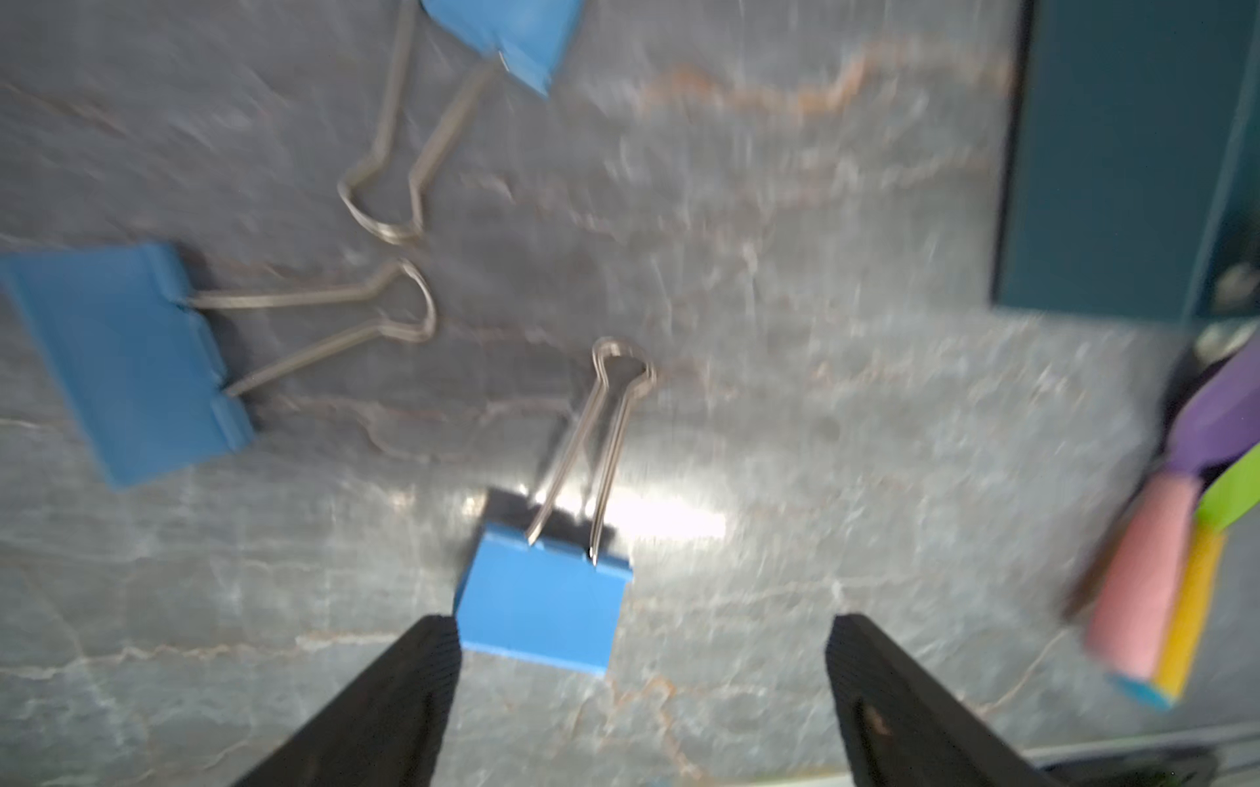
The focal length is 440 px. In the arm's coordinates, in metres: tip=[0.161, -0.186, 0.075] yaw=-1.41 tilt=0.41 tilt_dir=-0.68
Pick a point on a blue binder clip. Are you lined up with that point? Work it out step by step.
Blue binder clip: at (540, 594)
Spot straight below the gripper: (577, 503)
Error right in the image ≈ -0.016 m
Error up in the image ≈ -0.018 m
Image right, in the arm's axes = (cos(yaw), sin(yaw)) = (cos(-1.41), sin(-1.41)) = (0.160, -0.987)
Image up, in the arm's axes = (-sin(yaw), cos(yaw)) = (0.987, 0.160)
Move = error right × image right + error up × image up = -0.016 × (0.160, -0.987) + (-0.018) × (0.987, 0.160) = (-0.020, 0.013) m
New position = tip + move = (0.161, -0.186) + (-0.020, 0.013) = (0.141, -0.173) m
Length of the move = √((-0.020)² + 0.013²) = 0.024 m
Lined up (within 0.02 m)? 0.024 ≥ 0.02, so no
